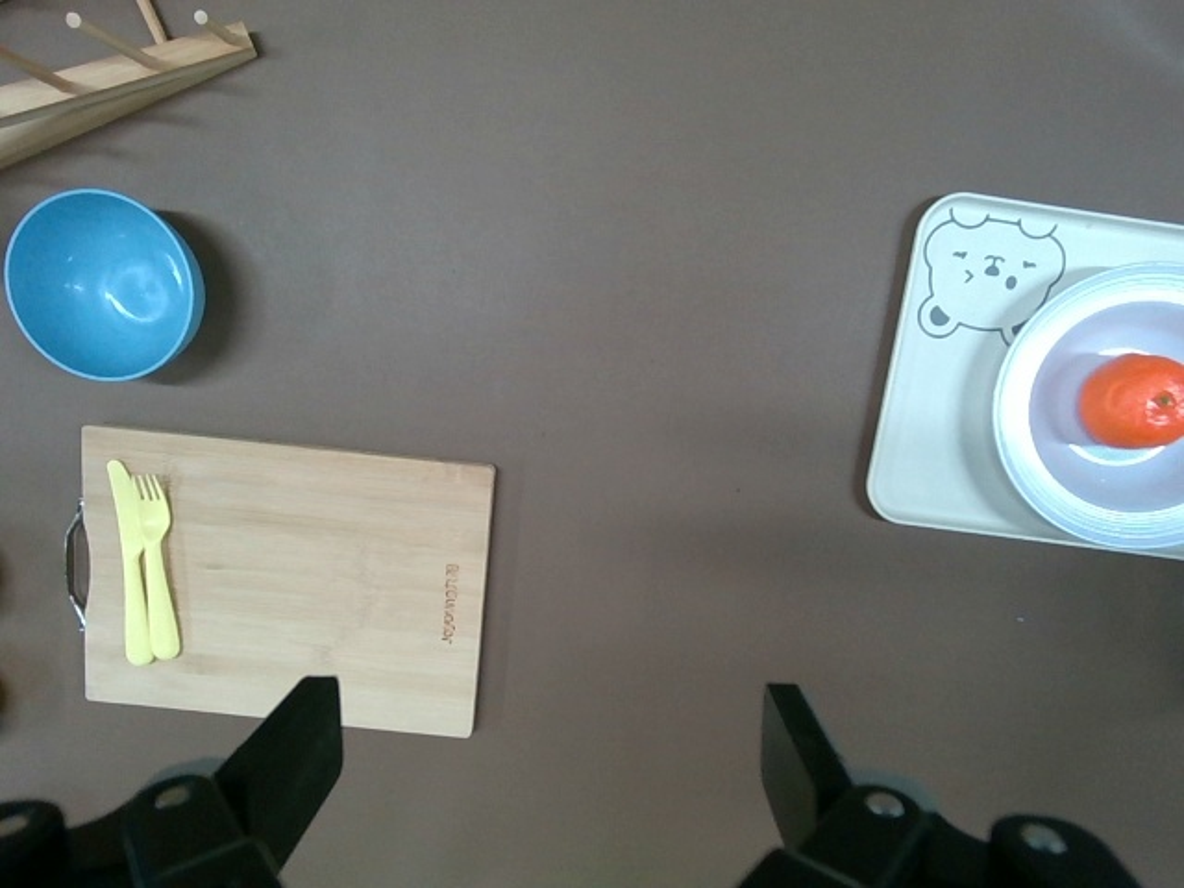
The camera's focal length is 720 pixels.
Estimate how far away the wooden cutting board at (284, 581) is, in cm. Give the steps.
Actual size: about 32.4 cm
Edges: (91, 562), (483, 602)
Apparent size = sqrt((483 - 91)^2 + (602 - 562)^2) = 394 px
Depth = focal length * actual size / apparent size = 720 * 32.4 / 394 = 59.2 cm
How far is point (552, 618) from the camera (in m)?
0.609
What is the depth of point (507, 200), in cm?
55.4
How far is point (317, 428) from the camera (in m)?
0.580
